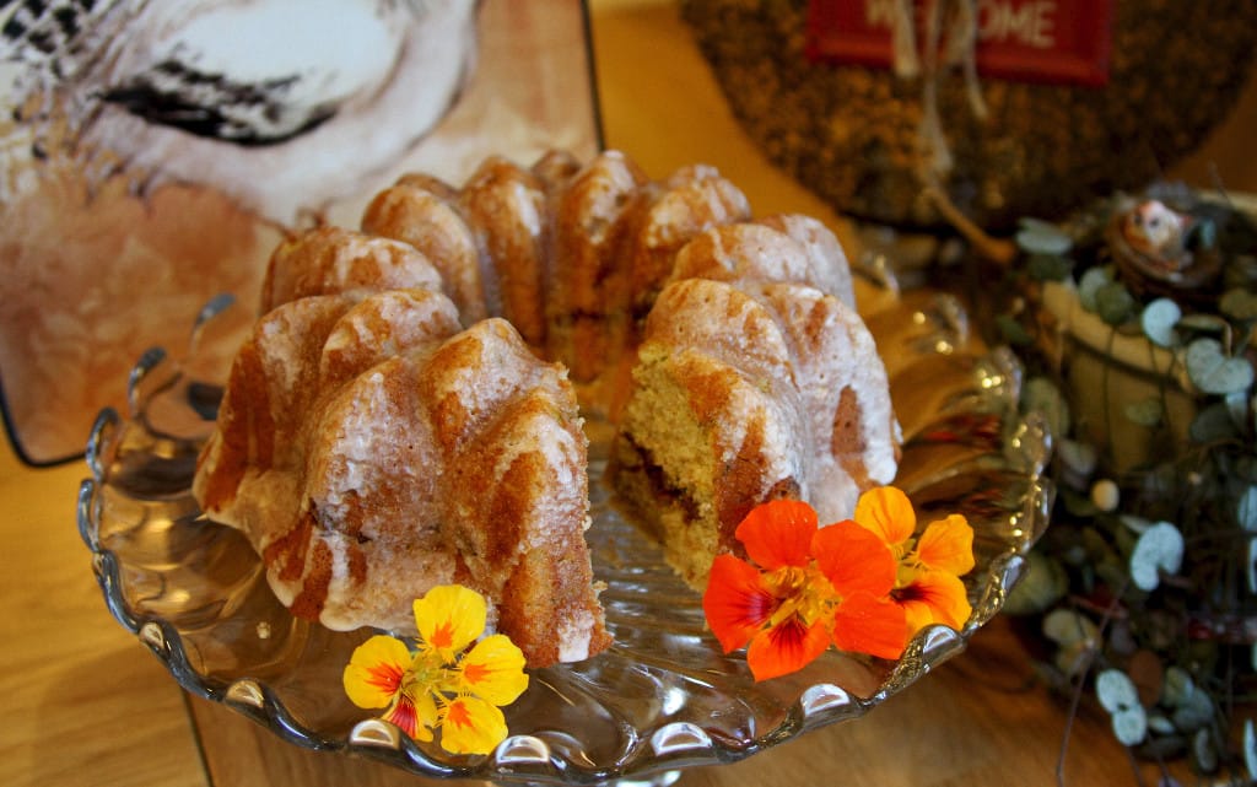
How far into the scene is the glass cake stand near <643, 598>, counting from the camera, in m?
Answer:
That's 0.515 meters.
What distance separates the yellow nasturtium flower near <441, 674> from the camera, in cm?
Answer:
It's about 44.8 centimeters away.
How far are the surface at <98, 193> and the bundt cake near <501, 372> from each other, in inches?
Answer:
They're about 9.7 inches apart.
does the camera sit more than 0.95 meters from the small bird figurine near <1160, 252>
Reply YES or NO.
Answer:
NO
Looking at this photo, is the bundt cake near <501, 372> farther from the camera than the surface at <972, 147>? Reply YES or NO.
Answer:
NO
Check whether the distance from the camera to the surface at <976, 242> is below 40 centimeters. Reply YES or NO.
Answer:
NO
